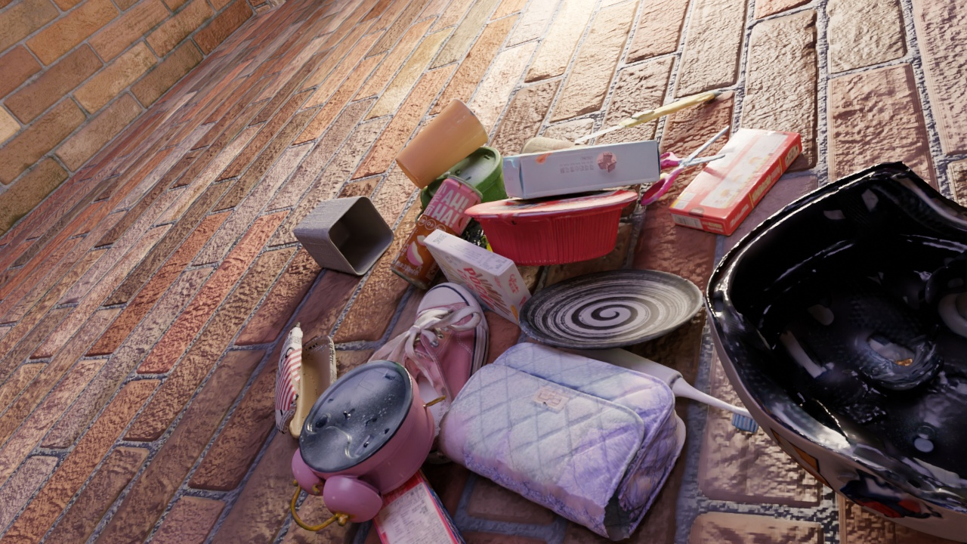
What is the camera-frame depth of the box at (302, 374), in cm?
83.8
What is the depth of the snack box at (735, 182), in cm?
77.4
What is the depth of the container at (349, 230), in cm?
103.8
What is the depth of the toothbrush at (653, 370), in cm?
62.7
